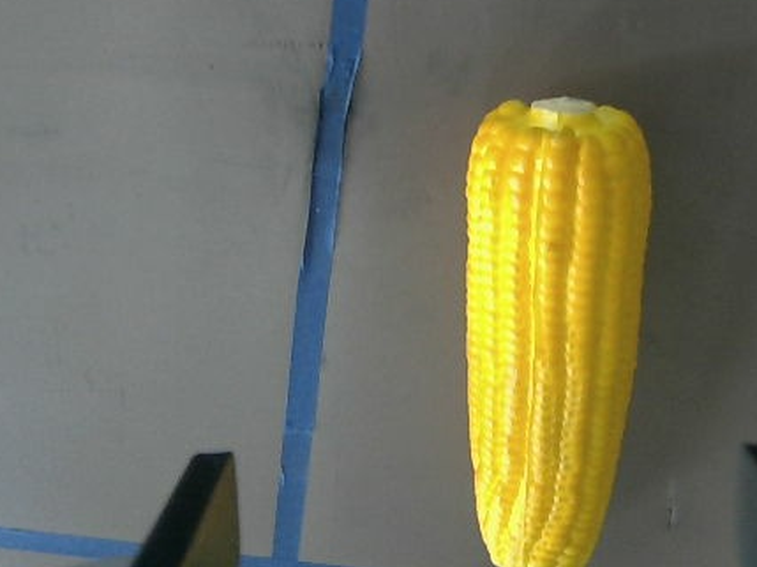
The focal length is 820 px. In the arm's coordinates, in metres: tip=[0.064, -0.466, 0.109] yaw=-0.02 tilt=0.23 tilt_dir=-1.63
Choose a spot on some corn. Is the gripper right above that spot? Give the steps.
Corn: at (558, 179)
Where the gripper would land: (461, 281)
Error right in the image ≈ 0.024 m
Error up in the image ≈ 0.036 m
Image right, in the arm's axes = (cos(yaw), sin(yaw)) = (cos(-0.02), sin(-0.02)) = (1.000, -0.020)
Image up, in the arm's axes = (-sin(yaw), cos(yaw)) = (0.020, 1.000)
Move = error right * image right + error up * image up = 0.024 * (1.000, -0.020) + 0.036 * (0.020, 1.000) = (0.025, 0.036) m
New position = tip + move = (0.064, -0.466) + (0.025, 0.036) = (0.089, -0.430) m
Length of the move = sqrt(0.025^2 + 0.036^2) = 0.044 m
Lined up (within 0.02 m)? 0.044 >= 0.02, so no
